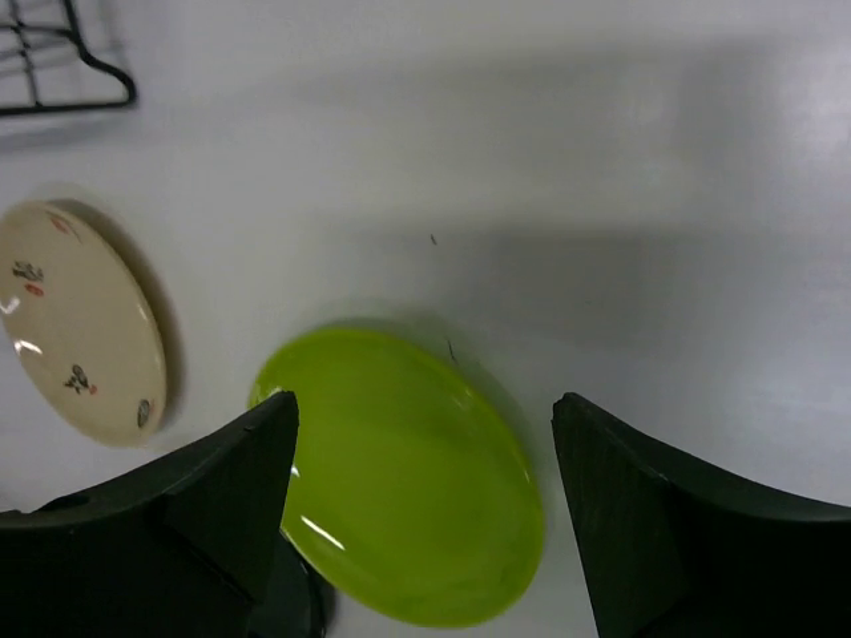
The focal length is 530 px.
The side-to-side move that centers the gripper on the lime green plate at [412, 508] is 0.007 metres left.
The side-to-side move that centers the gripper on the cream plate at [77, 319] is 0.217 metres left.
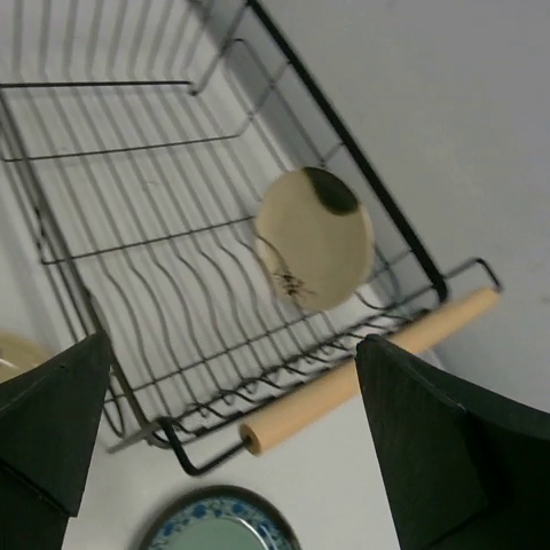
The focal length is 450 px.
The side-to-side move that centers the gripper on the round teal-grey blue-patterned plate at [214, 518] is 0.020 metres left.
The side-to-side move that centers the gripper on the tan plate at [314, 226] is 0.082 metres right.
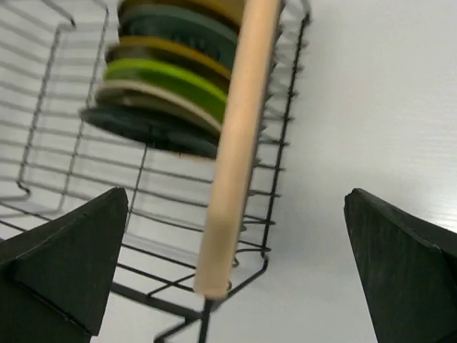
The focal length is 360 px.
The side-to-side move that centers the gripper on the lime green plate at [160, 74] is 0.065 metres left.
